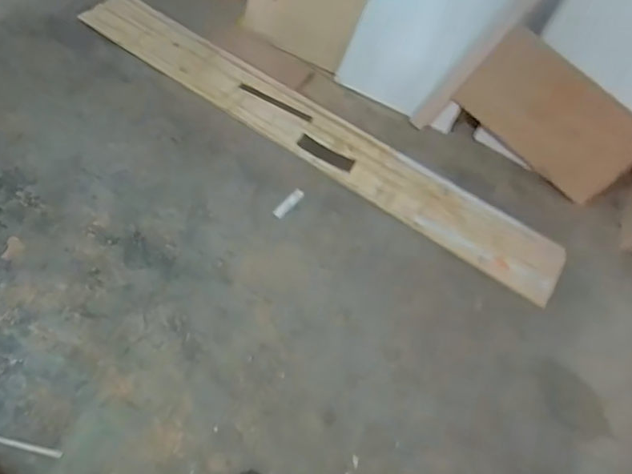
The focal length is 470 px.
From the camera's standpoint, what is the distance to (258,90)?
89.06 inches

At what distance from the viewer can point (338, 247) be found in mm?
1740

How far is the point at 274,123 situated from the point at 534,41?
1184 millimetres

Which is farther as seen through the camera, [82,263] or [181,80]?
[181,80]

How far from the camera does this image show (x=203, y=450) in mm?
1272

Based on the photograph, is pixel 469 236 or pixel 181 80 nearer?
pixel 469 236

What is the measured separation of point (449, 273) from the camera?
1796 mm

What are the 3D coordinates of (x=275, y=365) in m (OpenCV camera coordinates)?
(-0.125, 0.395, 1.448)

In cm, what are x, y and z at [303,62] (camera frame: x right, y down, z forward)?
(-7.0, -97.0, 262.4)

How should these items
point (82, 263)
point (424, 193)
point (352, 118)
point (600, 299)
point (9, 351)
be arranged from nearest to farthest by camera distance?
point (9, 351) → point (82, 263) → point (600, 299) → point (424, 193) → point (352, 118)

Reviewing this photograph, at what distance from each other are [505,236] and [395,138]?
0.669 m

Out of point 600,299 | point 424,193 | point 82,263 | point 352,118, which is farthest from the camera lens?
point 352,118

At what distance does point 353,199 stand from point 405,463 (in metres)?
0.960

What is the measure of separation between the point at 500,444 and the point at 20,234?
66.55 inches

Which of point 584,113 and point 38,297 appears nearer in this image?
point 38,297

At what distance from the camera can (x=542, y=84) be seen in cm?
220.0

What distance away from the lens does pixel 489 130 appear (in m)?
2.309

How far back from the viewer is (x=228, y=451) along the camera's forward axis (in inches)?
50.44

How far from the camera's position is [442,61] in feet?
7.333

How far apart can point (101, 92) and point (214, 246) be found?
0.950 metres

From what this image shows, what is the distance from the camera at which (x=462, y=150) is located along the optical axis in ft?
7.375

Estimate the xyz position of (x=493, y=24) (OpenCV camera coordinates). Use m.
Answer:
(0.771, -0.933, 2.144)

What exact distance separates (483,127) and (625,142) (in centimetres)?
57.5
